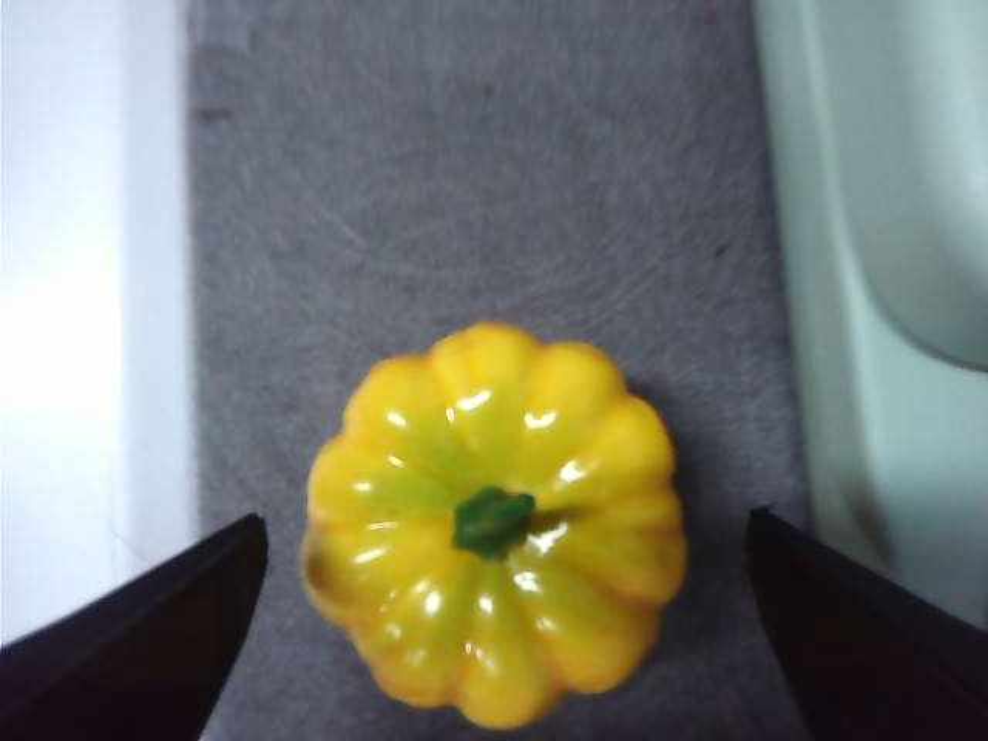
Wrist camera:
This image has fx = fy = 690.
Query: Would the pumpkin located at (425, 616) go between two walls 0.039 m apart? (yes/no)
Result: no
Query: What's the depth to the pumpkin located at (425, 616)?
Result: roughly 0.118 m
